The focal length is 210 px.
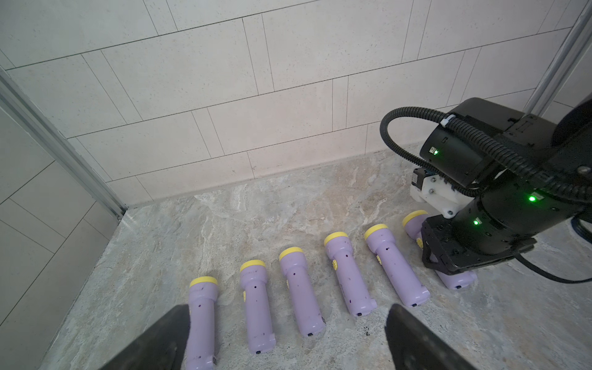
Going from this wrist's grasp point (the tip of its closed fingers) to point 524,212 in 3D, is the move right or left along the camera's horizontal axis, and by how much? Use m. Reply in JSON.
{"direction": "right", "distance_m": 0.209}

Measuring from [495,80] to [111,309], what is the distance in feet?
3.130

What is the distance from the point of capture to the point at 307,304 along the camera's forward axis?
0.969ft

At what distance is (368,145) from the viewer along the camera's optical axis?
0.581 meters

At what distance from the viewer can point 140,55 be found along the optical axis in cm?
40.8

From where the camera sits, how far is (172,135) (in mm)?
503

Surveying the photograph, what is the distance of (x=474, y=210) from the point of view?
0.235 meters

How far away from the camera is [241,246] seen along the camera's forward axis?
0.422m

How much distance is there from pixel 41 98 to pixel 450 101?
93.4cm

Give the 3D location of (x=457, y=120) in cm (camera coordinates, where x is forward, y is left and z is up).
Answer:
(19.2, -15.7, 6.4)

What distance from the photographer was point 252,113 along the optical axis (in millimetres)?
496

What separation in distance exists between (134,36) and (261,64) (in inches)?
9.37

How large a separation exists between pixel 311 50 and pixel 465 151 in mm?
361

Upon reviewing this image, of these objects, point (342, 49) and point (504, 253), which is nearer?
point (504, 253)

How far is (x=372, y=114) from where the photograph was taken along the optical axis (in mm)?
530

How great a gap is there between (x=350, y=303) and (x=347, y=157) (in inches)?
15.04

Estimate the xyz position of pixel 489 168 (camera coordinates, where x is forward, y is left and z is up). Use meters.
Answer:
(0.189, -0.185, 0.022)

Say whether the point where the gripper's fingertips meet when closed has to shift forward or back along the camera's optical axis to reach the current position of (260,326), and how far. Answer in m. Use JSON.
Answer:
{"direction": "forward", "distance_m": 0.190}

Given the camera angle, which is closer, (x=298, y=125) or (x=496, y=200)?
(x=496, y=200)

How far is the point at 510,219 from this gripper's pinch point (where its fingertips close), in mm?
235

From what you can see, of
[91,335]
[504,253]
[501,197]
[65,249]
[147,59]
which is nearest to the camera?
[501,197]

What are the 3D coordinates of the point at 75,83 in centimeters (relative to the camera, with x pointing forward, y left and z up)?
(42.2, 43.3, 21.3)

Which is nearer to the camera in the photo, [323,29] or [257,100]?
[323,29]

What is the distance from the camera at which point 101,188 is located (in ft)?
1.791

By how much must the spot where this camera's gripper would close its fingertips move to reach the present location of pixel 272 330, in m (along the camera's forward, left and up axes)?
(0.195, 0.022, -0.128)

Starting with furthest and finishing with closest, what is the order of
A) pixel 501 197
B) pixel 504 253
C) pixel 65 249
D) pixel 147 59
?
pixel 65 249
pixel 147 59
pixel 504 253
pixel 501 197

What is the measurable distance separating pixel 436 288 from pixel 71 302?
2.292 feet
